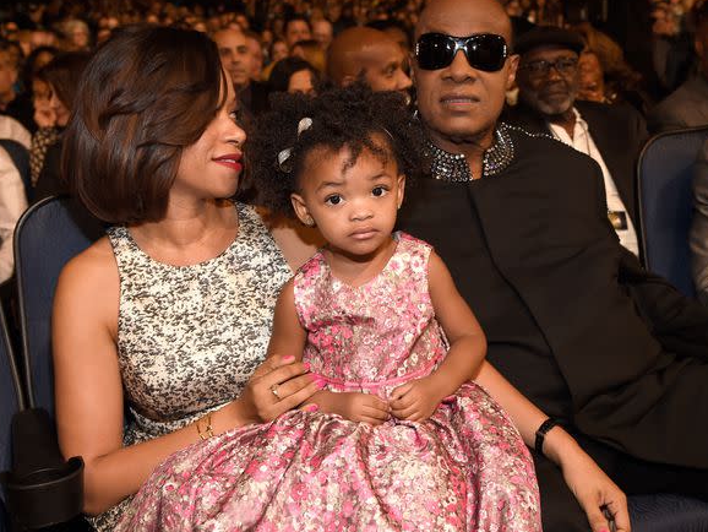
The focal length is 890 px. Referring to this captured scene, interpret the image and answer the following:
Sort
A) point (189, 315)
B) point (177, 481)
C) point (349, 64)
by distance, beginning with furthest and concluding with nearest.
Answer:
point (349, 64), point (189, 315), point (177, 481)

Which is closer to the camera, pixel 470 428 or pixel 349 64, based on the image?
pixel 470 428

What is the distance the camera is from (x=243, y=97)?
18.4 feet

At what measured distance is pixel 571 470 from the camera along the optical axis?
6.82 ft

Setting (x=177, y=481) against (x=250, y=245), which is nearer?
(x=177, y=481)

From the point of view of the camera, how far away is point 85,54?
4796mm

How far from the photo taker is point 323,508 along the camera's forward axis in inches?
66.8

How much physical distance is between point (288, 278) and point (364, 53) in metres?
2.98

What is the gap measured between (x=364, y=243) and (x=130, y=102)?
632 mm

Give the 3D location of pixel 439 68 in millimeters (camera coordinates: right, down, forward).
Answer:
(249, -578, 2610)

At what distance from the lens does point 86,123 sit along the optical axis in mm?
2096

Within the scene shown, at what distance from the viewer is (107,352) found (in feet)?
6.87

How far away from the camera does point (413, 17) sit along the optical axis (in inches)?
612

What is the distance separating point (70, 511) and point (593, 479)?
1144 millimetres

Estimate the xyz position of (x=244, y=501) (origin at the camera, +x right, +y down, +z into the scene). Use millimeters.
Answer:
(-209, 449, 1707)

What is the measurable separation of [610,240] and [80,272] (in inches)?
58.6

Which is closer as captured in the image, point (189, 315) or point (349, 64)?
point (189, 315)

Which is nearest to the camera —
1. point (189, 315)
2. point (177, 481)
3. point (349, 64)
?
point (177, 481)

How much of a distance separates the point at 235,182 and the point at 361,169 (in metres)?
0.37

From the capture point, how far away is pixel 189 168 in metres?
2.16

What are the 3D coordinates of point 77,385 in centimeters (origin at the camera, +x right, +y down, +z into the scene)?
(-63, 27, 204)

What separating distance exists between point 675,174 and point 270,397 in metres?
1.76

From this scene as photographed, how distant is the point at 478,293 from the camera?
2470 mm
